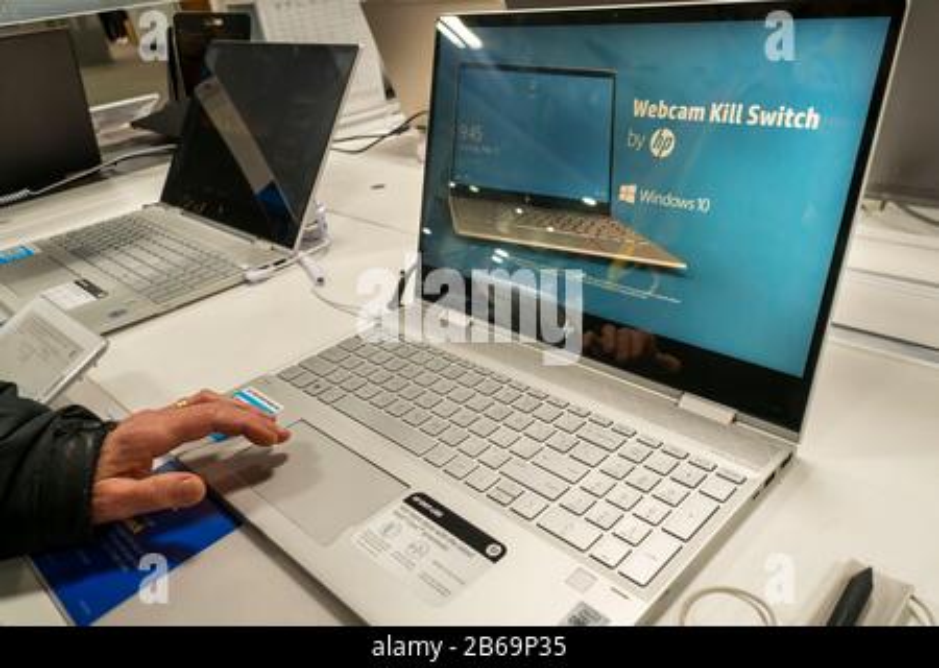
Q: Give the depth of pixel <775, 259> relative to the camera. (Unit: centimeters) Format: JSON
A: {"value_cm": 59.4}
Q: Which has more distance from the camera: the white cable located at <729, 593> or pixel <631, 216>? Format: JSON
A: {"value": "pixel <631, 216>"}
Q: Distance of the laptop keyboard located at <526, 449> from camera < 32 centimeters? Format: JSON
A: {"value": false}
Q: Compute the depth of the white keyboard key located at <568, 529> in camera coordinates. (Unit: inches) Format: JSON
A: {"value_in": 21.9}
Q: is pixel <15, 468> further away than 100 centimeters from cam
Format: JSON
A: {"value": false}
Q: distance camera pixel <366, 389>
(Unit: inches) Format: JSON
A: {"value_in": 27.8}
